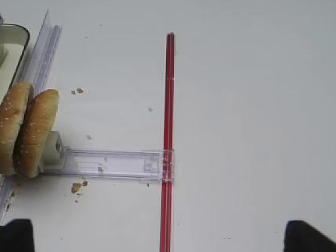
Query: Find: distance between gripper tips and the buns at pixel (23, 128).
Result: 255 millimetres
